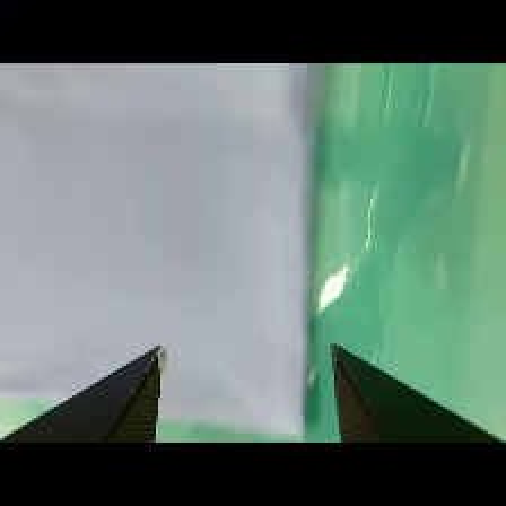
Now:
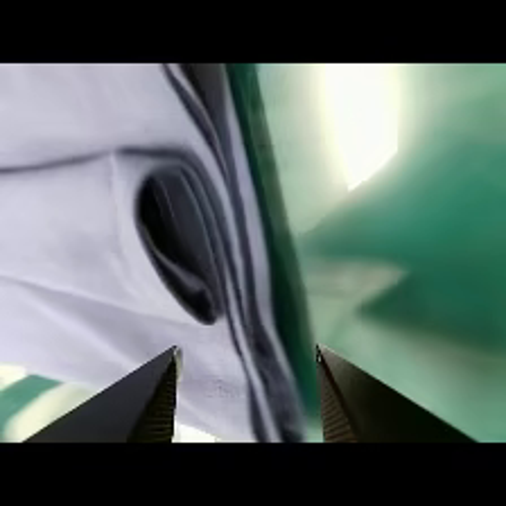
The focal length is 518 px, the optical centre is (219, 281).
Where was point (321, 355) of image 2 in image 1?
on the gripper
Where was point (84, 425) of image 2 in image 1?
on the gripper
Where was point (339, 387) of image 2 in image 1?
on the gripper
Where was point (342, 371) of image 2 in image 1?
on the gripper
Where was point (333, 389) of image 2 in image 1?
on the gripper
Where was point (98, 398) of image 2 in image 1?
on the gripper
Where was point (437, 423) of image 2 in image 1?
on the gripper
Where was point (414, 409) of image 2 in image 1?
on the gripper
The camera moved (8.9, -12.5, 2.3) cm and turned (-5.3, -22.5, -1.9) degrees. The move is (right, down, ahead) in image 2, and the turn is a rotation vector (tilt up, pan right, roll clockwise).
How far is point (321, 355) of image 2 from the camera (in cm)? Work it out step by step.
In image 1: it moves with the camera, so can't triangulate
Depth by eye ≈ 15.7 cm
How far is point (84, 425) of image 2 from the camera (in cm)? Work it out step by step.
In image 1: it moves with the camera, so can't triangulate
Depth by eye ≈ 11.2 cm
